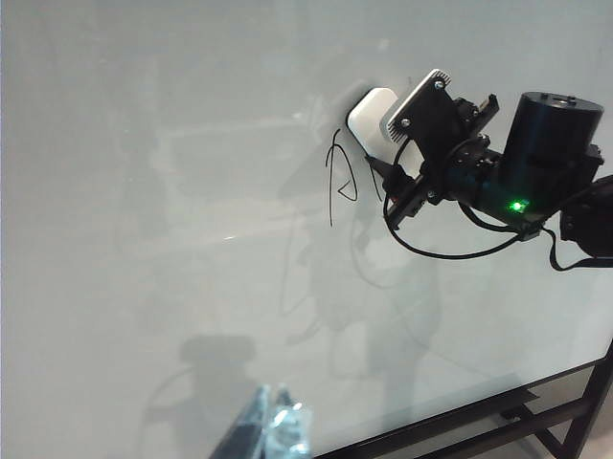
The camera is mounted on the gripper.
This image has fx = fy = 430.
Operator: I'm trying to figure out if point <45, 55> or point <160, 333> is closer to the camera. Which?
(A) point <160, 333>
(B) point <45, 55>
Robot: B
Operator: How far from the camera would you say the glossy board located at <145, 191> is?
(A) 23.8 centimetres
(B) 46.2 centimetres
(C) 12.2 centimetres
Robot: B
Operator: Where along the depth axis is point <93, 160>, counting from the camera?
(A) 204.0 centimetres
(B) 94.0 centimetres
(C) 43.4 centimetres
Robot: C
